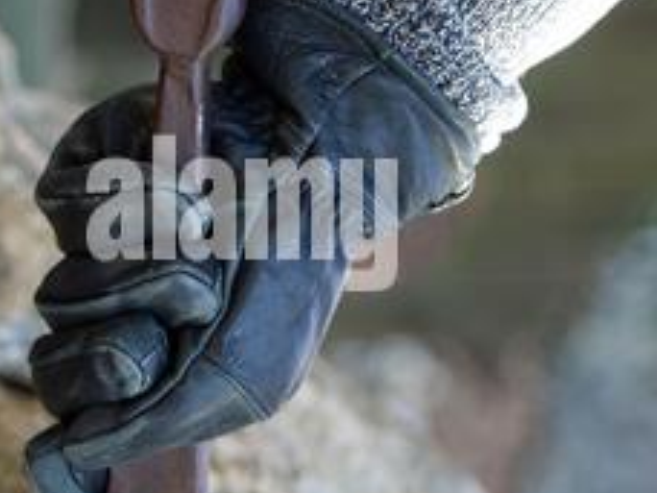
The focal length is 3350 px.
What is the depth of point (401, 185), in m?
0.83
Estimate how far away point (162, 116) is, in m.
0.82
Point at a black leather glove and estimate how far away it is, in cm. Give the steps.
Position in the image: (243, 304)
Edges: (36, 488), (381, 50)
Apparent span = √((381 - 36)² + (488 - 50)²) = 558 px
Actual span ≈ 13.7 cm
Depth = focal length × actual span / apparent span = 3350 × 13.7 / 558 = 82.2 cm
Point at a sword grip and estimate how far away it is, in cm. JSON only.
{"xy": [185, 50], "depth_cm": 81.4}
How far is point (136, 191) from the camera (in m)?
0.81
